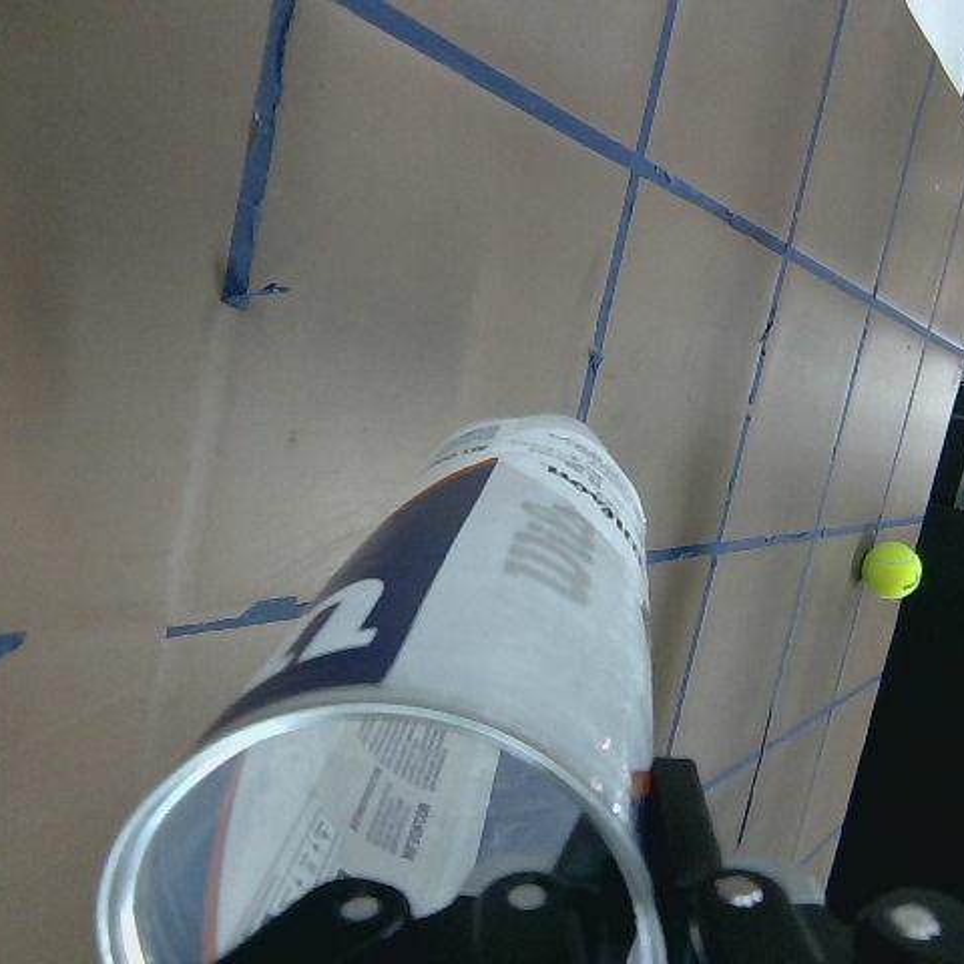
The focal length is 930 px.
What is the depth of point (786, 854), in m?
1.18
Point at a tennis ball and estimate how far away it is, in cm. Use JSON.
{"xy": [892, 567], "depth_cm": 109.7}
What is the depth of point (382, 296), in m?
0.39
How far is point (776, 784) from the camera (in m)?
1.06
